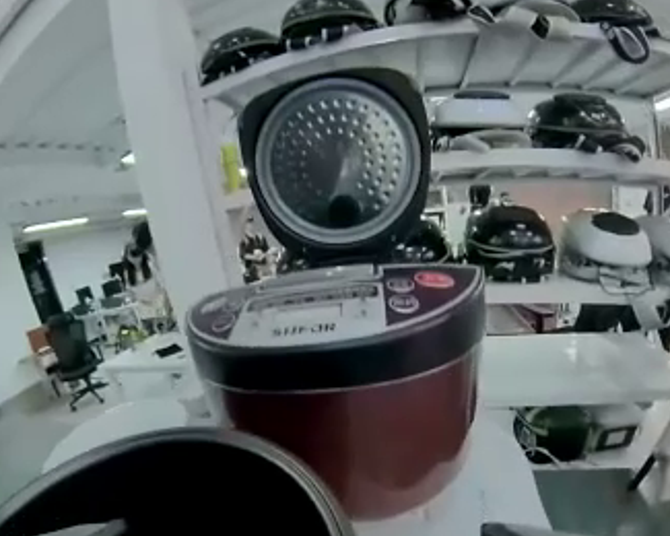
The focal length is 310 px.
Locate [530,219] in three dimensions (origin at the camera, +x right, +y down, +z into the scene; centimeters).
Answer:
(68.6, -20.4, 108.4)

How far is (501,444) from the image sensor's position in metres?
0.316

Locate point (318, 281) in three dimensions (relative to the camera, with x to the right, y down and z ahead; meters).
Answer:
(-0.011, 0.008, 0.207)

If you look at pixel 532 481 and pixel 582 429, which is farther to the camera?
pixel 582 429

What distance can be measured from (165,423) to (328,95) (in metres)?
0.526

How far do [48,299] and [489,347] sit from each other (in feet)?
21.503

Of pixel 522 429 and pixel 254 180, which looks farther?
pixel 522 429

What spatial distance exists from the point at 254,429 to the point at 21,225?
5950 millimetres

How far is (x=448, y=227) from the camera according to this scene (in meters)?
5.975

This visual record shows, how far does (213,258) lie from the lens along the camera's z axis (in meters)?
1.190

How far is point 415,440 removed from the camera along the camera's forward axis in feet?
0.539

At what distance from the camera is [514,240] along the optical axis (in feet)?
3.448

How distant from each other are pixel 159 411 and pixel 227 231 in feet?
2.894

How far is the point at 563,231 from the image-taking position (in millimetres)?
1203

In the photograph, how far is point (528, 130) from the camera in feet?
3.210

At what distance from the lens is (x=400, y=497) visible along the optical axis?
17.0 centimetres

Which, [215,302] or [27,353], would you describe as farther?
[27,353]
